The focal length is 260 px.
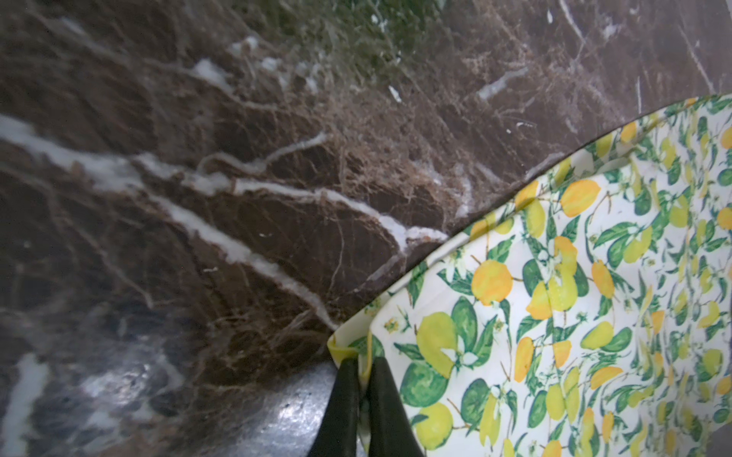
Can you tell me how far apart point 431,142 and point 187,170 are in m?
0.097

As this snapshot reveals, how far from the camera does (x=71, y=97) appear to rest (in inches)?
2.73

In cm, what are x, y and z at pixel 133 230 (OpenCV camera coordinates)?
(-6.8, 0.1, 7.6)

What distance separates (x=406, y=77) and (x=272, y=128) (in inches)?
2.44

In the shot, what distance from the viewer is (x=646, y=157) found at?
0.573 feet

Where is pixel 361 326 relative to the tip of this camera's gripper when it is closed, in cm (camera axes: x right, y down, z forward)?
(-0.1, -1.2, 1.2)

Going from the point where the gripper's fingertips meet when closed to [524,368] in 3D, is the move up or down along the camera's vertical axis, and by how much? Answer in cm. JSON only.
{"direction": "down", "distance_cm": 2.4}

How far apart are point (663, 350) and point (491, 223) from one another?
22.4 cm

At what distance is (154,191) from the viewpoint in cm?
7.8

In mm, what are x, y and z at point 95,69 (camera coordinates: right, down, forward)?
(-74, -41, 71)

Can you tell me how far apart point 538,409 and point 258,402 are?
0.531 ft

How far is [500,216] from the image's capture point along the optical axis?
0.135 meters

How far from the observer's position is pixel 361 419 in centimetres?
8.9

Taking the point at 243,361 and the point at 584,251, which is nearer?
the point at 243,361

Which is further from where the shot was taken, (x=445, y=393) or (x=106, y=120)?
(x=445, y=393)

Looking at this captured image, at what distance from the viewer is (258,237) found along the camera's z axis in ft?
0.297

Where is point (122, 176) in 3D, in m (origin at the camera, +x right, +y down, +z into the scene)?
(-0.070, -0.014, 0.075)

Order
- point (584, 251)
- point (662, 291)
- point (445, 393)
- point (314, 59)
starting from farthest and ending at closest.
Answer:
1. point (662, 291)
2. point (584, 251)
3. point (445, 393)
4. point (314, 59)

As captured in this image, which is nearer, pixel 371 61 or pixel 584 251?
pixel 371 61

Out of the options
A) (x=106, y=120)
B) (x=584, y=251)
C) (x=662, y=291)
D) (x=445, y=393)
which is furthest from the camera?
(x=662, y=291)

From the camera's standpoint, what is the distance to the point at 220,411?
0.290 ft

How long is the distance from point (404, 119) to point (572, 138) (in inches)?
5.08

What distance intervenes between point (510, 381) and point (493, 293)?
4.9cm

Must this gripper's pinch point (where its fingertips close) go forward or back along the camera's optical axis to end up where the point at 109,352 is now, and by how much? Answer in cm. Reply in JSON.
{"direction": "back", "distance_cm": 2.0}

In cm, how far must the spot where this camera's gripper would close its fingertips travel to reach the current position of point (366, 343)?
1.3

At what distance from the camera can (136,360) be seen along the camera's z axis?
0.256 feet

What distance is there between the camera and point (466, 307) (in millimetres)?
124
